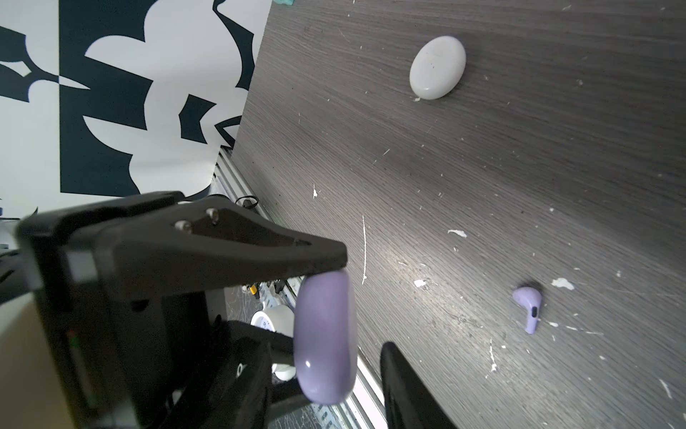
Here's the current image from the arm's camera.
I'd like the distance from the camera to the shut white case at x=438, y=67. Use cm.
The camera is 21.7 cm from the shut white case at x=438, y=67.

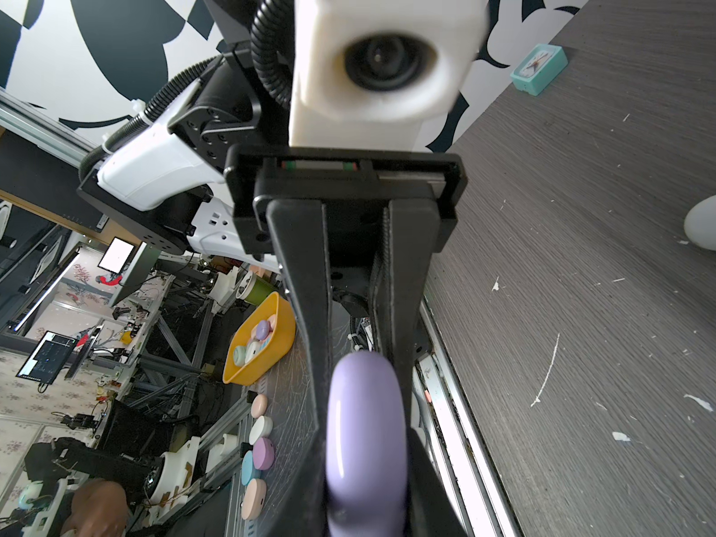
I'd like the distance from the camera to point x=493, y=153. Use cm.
The camera is 50.9 cm from point x=493, y=153.

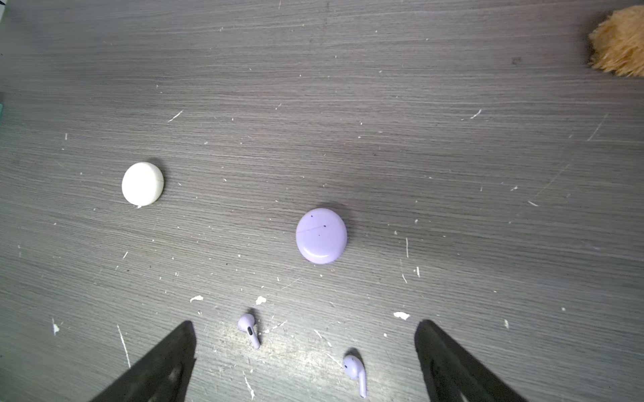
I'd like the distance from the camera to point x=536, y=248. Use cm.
The camera is 18.8 cm from point x=536, y=248.

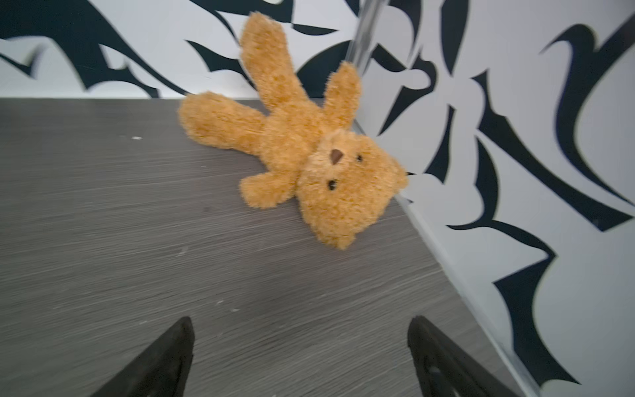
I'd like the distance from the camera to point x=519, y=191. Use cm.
The camera is 28.1 cm from point x=519, y=191.

